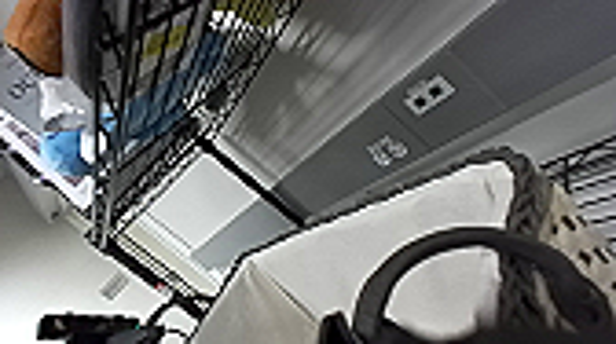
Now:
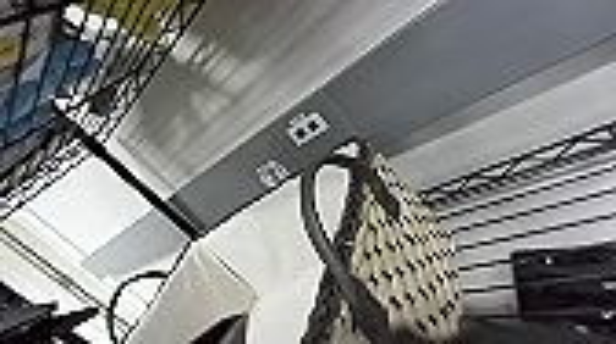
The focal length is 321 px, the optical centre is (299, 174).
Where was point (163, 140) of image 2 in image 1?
[266, 132]
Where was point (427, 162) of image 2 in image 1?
[576, 118]
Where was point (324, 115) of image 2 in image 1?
[449, 78]
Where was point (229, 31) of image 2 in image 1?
[336, 7]
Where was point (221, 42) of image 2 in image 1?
[327, 20]
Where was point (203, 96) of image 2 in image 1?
[306, 81]
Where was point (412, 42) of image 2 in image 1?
out of view
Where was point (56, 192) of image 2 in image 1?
[169, 192]
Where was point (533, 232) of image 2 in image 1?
out of view
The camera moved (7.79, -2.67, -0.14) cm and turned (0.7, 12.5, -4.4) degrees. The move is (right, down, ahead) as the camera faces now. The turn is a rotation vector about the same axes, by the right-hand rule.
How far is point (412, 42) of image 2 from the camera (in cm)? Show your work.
Match in image 1: out of view, so can't triangulate
Estimated depth: about 36.1 cm
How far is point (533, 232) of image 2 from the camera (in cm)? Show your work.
Match in image 1: out of view, so can't triangulate
Estimated depth: about 52.6 cm
